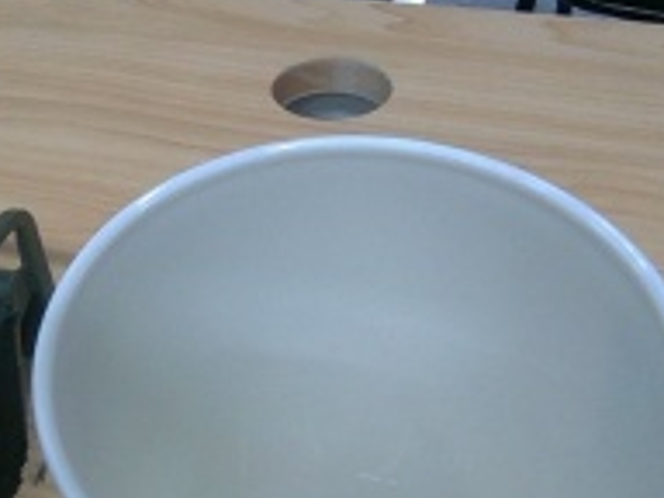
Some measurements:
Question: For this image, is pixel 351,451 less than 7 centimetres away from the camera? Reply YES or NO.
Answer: NO

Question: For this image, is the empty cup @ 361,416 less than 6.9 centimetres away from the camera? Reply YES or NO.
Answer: NO

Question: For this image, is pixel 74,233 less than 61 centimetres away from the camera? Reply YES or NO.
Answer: YES

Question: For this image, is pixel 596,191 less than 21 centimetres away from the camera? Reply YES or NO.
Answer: NO

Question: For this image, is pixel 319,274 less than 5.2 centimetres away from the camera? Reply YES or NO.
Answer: NO

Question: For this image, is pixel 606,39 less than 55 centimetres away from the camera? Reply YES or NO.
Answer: YES

